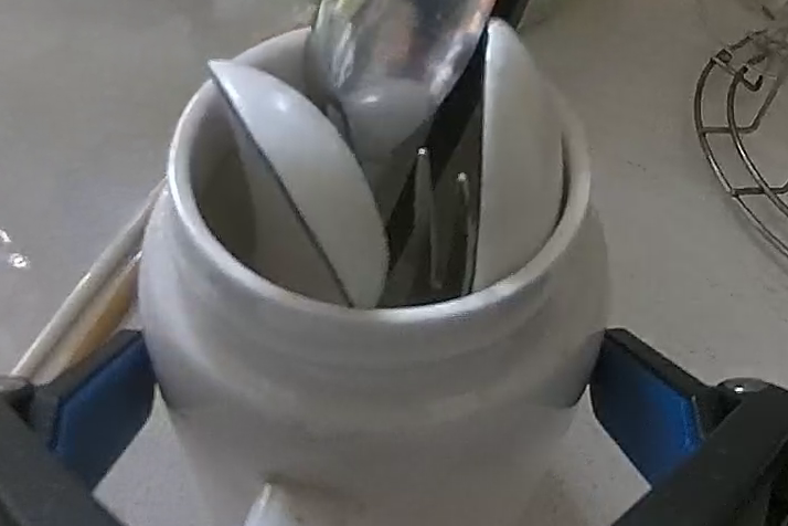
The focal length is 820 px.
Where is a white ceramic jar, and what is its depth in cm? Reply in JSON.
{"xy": [389, 434], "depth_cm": 9.6}
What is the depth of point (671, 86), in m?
0.337
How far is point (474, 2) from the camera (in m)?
0.105
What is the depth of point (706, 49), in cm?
35.8
